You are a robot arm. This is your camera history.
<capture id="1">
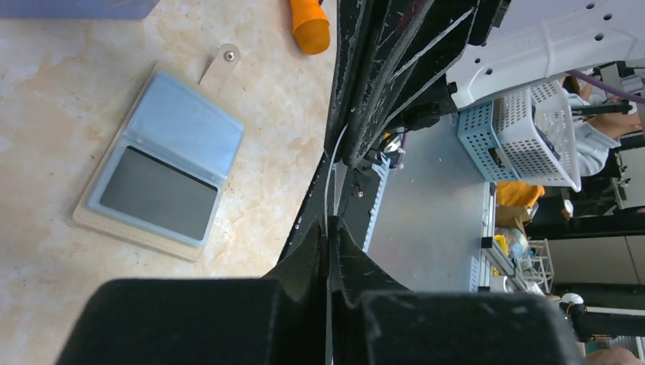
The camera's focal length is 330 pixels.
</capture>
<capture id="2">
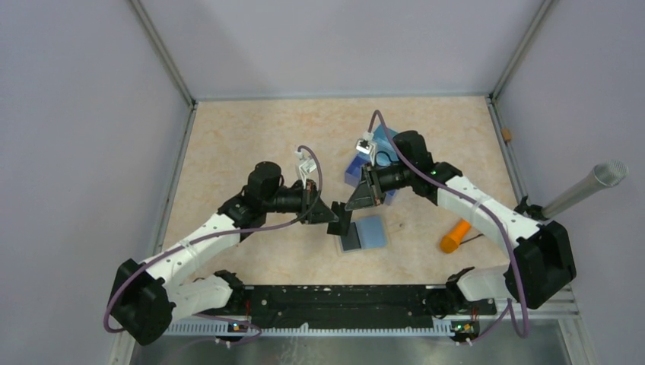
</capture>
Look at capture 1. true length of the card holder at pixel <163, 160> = 0.145m
